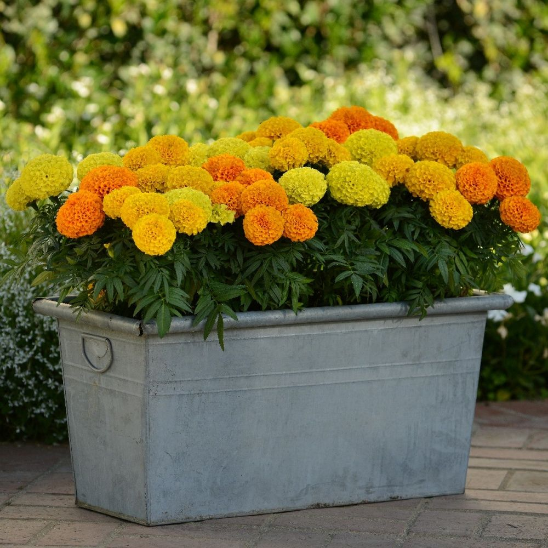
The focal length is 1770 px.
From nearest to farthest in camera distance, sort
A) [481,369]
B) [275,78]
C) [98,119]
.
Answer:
[481,369] → [98,119] → [275,78]

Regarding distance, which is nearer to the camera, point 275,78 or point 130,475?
point 130,475

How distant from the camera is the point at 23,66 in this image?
11117 mm

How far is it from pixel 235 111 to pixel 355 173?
6699 mm

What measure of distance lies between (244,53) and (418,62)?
2825 millimetres

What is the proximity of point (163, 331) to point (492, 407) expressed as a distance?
10.5 feet

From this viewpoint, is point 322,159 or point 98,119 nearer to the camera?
point 322,159

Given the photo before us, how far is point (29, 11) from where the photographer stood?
11008 millimetres

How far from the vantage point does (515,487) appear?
5645mm

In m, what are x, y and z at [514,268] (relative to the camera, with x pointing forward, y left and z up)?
(5.34, -0.73, 0.02)

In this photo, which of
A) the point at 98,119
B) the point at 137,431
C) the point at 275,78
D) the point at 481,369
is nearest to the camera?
the point at 137,431

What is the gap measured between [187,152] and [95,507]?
1.10m

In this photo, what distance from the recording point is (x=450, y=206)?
16.2 feet

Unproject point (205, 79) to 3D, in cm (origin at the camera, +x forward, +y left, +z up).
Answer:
(1234, 48, 136)

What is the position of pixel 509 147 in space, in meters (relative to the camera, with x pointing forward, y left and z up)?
(11.62, -1.55, 0.83)

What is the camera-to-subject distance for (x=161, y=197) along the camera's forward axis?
457cm

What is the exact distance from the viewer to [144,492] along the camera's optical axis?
4848 mm

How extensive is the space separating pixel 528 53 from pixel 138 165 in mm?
10723

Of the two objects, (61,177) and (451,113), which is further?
(451,113)

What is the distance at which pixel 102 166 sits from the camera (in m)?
4.89

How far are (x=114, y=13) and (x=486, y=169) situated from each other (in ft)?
21.3

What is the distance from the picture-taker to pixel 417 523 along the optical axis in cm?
508

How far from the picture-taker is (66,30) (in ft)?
37.3
